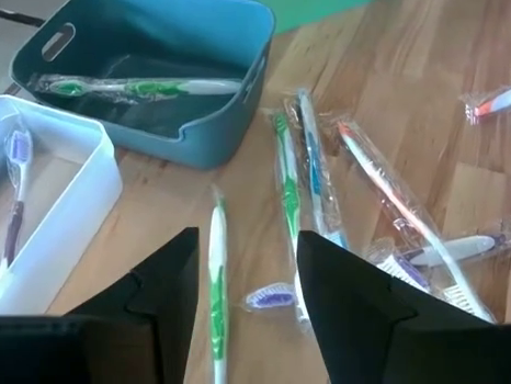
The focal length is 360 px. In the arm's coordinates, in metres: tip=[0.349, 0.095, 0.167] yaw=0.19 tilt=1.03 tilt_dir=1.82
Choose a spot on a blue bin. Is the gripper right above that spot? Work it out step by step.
Blue bin: pixel (150, 33)
Spot straight below the gripper: (256, 366)
Error right in the picture ≈ -0.088 m
Error up in the picture ≈ 0.301 m
Picture right, in the arm's axes = (cos(yaw), sin(yaw)) = (cos(0.19), sin(0.19)) = (0.982, 0.189)
Picture up, in the arm's axes = (-sin(yaw), cos(yaw)) = (-0.189, 0.982)
Move = error right × picture right + error up × picture up = -0.088 × (0.982, 0.189) + 0.301 × (-0.189, 0.982) = (-0.143, 0.279) m
Target = tip + move = (0.349, 0.095) + (-0.143, 0.279) = (0.206, 0.374) m
Length of the move = √((-0.143)² + 0.279²) = 0.314 m
Lined up (within 0.02 m)? 0.314 ≥ 0.02, so no
